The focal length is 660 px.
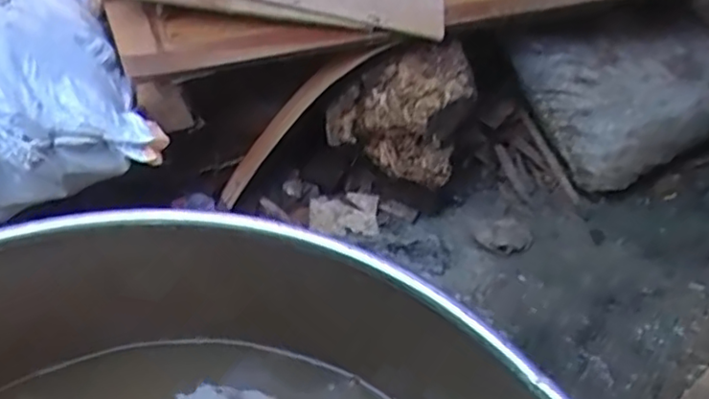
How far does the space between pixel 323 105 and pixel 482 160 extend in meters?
0.47

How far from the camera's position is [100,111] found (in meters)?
1.20

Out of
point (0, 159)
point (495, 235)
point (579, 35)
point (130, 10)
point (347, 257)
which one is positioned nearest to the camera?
point (347, 257)

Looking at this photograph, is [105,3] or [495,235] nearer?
[105,3]

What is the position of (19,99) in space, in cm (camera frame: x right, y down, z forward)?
(-56.7, -17.0, 111.2)

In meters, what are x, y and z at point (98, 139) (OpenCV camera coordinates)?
(-0.466, -0.109, 1.193)

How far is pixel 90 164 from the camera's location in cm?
122.7

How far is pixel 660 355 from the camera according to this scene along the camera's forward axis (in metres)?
1.37

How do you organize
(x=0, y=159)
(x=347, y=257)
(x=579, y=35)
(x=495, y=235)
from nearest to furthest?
(x=347, y=257) < (x=0, y=159) < (x=579, y=35) < (x=495, y=235)

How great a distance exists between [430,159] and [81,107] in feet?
2.33

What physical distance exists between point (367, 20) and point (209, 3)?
0.31 metres

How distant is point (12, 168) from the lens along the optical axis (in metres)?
1.14

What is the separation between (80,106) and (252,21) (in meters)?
0.36

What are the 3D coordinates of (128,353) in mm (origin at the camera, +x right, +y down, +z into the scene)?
(-249, 169, 723)

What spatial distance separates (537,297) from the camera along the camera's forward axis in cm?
148.7

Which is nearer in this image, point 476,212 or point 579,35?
point 579,35

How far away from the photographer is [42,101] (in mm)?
1146

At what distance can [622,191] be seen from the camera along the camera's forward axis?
1.65 meters

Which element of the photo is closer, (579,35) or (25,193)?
(25,193)

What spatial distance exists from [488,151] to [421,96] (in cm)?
36.4

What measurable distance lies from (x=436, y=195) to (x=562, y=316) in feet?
1.29

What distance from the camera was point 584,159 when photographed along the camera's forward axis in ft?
5.37

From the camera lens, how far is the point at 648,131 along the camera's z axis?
60.35 inches
